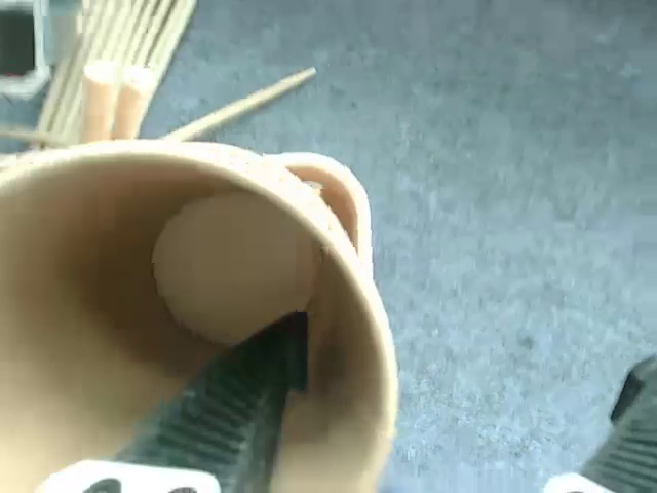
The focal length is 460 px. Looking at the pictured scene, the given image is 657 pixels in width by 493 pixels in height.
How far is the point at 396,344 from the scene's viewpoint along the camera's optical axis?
292 mm

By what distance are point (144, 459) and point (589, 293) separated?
294mm

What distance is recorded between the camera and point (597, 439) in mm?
291

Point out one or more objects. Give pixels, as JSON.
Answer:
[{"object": "top cup", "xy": [206, 258]}]

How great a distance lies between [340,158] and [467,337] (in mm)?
139

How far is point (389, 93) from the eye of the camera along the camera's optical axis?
30.4 cm

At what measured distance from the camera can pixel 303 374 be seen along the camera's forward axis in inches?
4.75

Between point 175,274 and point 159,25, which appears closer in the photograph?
point 175,274

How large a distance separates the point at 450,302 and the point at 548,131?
128mm

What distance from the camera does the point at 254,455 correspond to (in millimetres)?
88

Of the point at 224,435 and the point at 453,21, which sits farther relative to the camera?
the point at 453,21

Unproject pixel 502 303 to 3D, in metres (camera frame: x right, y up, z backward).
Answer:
(0.112, -0.039, -0.295)

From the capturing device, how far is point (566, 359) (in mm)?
293

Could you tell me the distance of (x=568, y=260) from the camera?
29.7cm

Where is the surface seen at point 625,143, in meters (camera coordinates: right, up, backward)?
(0.196, 0.064, -0.305)

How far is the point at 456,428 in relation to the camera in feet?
0.949

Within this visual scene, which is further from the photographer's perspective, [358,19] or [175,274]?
[358,19]

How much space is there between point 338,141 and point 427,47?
8.6 cm
